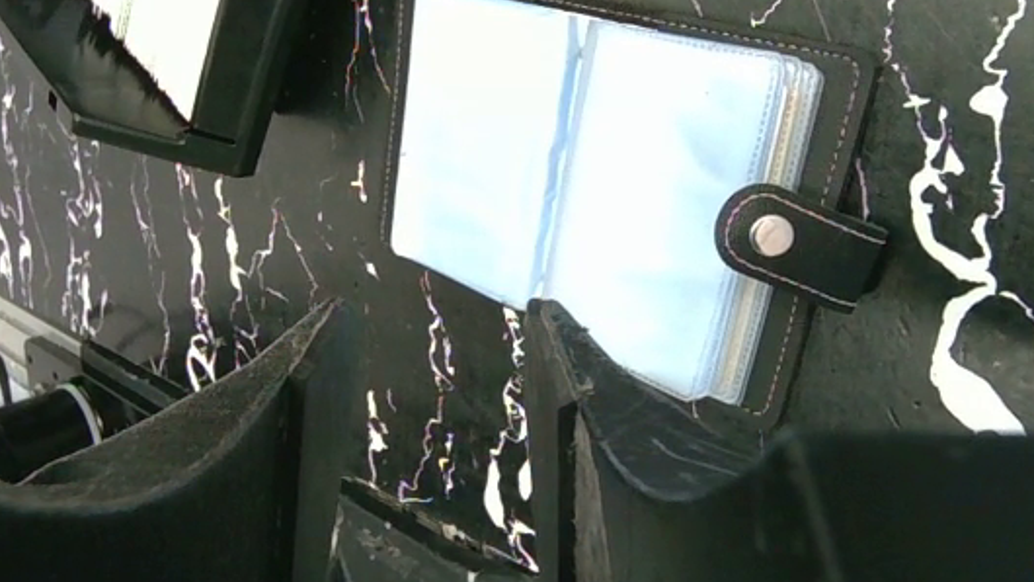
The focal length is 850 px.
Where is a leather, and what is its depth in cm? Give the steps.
Location: (826, 268)
Endpoints: (721, 215), (874, 275)
Size in pixels = √((874 - 721)² + (275 - 215)²) = 164 px
Real size ≈ 4.0 cm
Distance from the camera = focal length × real size / size in pixels = 850 × 4.0 / 164 = 20.7 cm
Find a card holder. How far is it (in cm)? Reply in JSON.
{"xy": [596, 120], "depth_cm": 24.2}
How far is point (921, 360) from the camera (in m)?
0.20
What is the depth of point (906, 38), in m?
0.20
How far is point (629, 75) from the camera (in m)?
0.23
